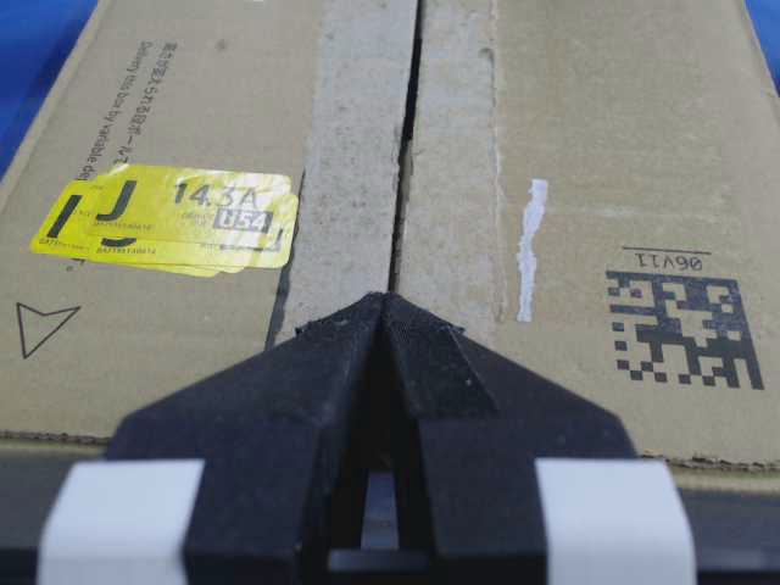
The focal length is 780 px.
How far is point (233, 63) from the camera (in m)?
0.234
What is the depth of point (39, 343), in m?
0.182
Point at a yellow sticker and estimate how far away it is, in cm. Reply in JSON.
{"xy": [168, 204], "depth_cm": 19.8}
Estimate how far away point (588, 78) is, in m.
0.232
